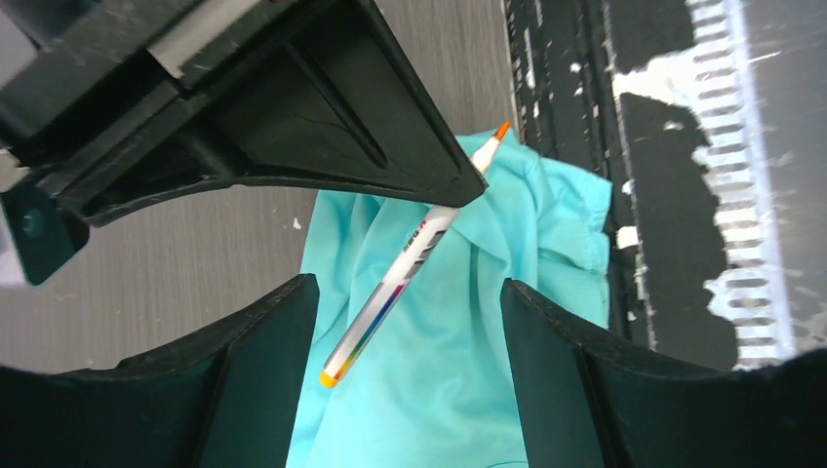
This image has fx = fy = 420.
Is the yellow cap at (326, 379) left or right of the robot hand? left
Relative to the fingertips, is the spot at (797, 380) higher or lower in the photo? lower
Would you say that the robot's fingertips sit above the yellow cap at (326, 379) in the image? yes
